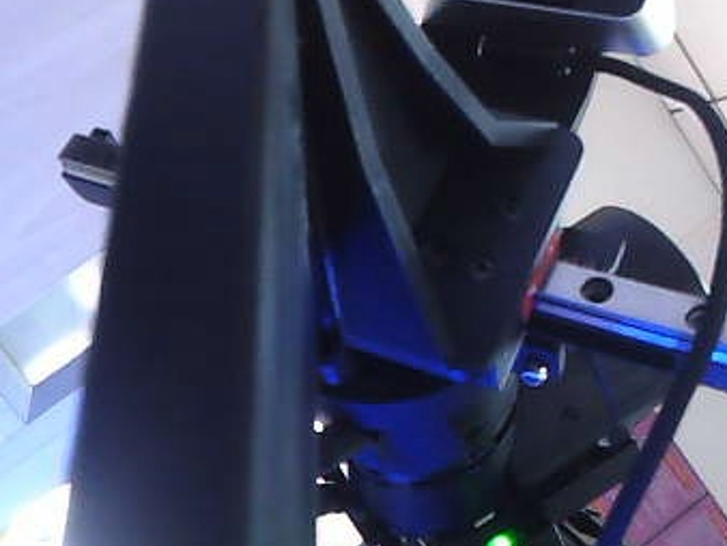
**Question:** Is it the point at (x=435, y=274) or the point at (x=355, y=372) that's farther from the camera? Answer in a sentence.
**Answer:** The point at (x=355, y=372) is deeper.

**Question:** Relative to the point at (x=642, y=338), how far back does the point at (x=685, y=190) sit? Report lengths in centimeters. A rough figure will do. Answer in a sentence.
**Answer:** The gap is 322 cm.

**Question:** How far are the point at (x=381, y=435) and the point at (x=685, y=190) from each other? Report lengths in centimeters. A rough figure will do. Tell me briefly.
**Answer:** Just about 338 cm.

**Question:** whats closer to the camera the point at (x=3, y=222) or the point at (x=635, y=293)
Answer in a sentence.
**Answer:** The point at (x=635, y=293) is the nearer one.

